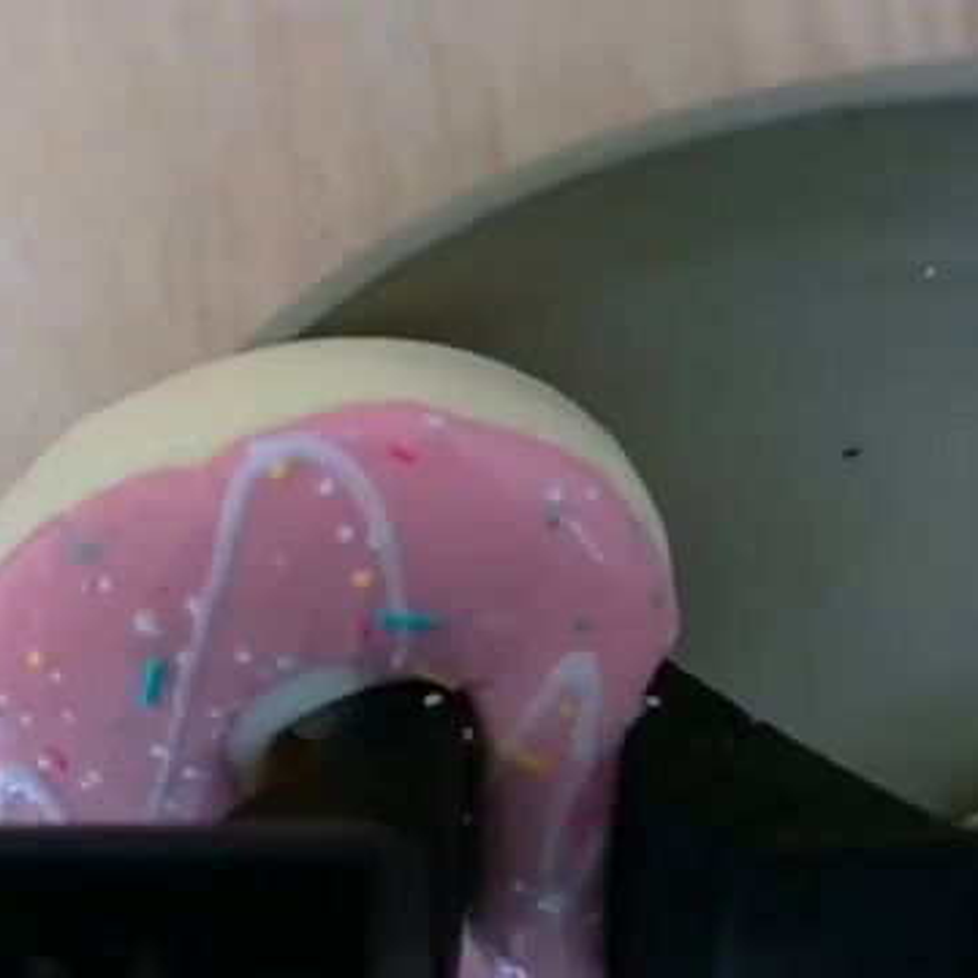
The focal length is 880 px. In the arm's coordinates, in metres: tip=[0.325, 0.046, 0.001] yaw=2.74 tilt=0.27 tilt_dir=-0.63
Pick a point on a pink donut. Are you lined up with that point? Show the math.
Pink donut: at (297, 612)
Going straight down, the gripper lands at: (519, 640)
Error right in the image ≈ -0.016 m
Error up in the image ≈ 0.016 m
Image right, in the arm's axes = (cos(yaw), sin(yaw)) = (cos(2.74), sin(2.74)) = (-0.920, 0.391)
Image up, in the arm's axes = (-sin(yaw), cos(yaw)) = (-0.391, -0.920)
Move = error right × image right + error up × image up = -0.016 × (-0.920, 0.391) + 0.016 × (-0.391, -0.920) = (0.008, -0.021) m
New position = tip + move = (0.325, 0.046) + (0.008, -0.021) = (0.333, 0.025) m
Length of the move = √(0.008² + (-0.021)²) = 0.022 m
Lined up (within 0.02 m)? 0.022 ≥ 0.02, so no
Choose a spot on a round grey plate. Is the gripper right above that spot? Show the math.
Round grey plate: at (973, 357)
Going straight down, the gripper lands at: (519, 640)
Error right in the image ≈ 0.047 m
Error up in the image ≈ 0.036 m
Image right, in the arm's axes = (cos(yaw), sin(yaw)) = (cos(2.74), sin(2.74)) = (-0.920, 0.391)
Image up, in the arm's axes = (-sin(yaw), cos(yaw)) = (-0.391, -0.920)
Move = error right × image right + error up × image up = 0.047 × (-0.920, 0.391) + 0.036 × (-0.391, -0.920) = (-0.057, -0.015) m
New position = tip + move = (0.325, 0.046) + (-0.057, -0.015) = (0.268, 0.031) m
Length of the move = √((-0.057)² + (-0.015)²) = 0.059 m
Lined up (within 0.02 m)? 0.059 ≥ 0.02, so no
